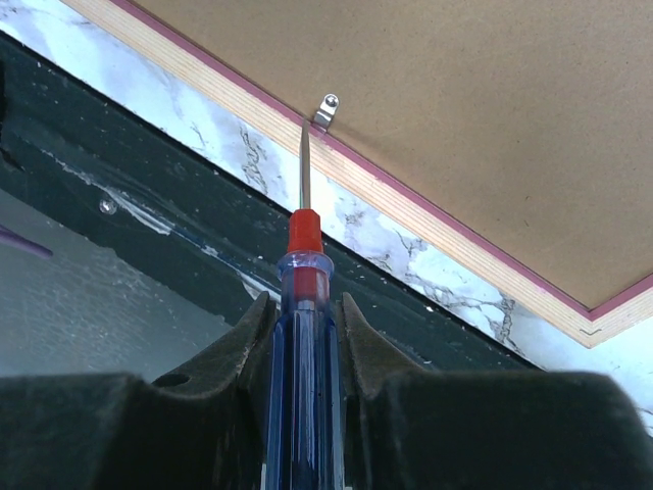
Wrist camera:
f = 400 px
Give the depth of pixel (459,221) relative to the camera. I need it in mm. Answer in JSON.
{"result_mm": 208}

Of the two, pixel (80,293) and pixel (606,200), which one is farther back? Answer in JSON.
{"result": "pixel (80,293)"}

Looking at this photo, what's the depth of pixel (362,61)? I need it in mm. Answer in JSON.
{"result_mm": 177}

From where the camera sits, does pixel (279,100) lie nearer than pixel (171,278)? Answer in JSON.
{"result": true}

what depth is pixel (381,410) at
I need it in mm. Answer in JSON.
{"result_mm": 32}

